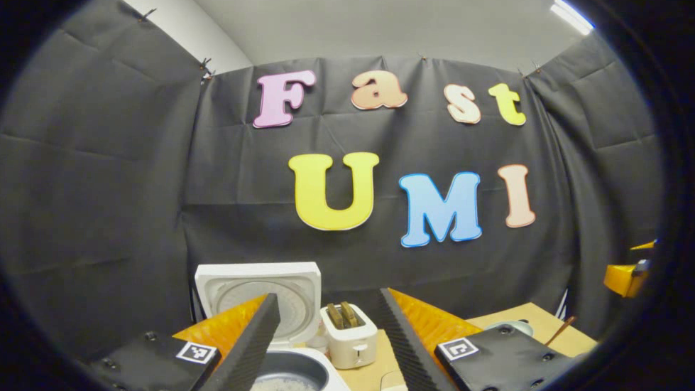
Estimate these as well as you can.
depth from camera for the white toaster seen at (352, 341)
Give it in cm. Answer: The distance between the lens and the white toaster seen at (352, 341) is 47.5cm.
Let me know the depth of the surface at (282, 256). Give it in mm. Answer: Looking through the camera, the surface at (282, 256) is about 815mm away.
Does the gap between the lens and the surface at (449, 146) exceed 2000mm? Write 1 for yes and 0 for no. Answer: 0
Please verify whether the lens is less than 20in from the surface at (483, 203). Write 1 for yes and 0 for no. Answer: 0
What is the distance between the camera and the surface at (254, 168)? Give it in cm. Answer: The range from the camera to the surface at (254, 168) is 87.8cm.
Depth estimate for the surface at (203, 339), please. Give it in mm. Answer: The surface at (203, 339) sits 71mm from the camera.
